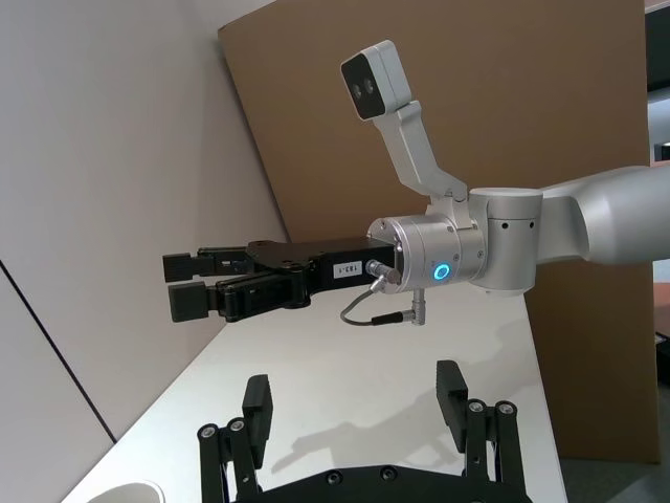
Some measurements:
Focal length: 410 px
The depth of pixel x=408, y=299 is 0.667 metres.
Pixel x=357, y=372 appears at a camera distance of 0.517 metres.
Pixel x=153, y=133 sits 0.642 metres from the camera.
Comparing pixel x=477, y=242 with pixel x=157, y=69, the object at greater depth is pixel x=157, y=69.
